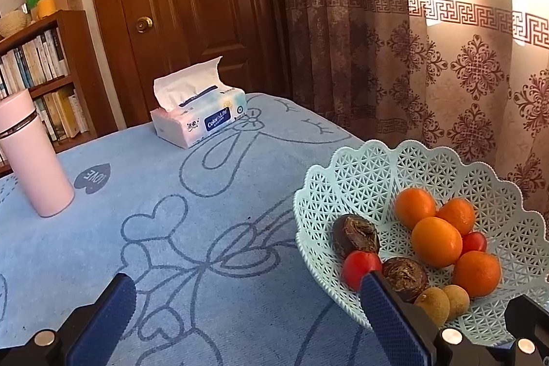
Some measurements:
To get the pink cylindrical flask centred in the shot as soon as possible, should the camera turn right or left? left
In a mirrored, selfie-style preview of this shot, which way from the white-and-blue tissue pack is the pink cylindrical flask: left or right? right
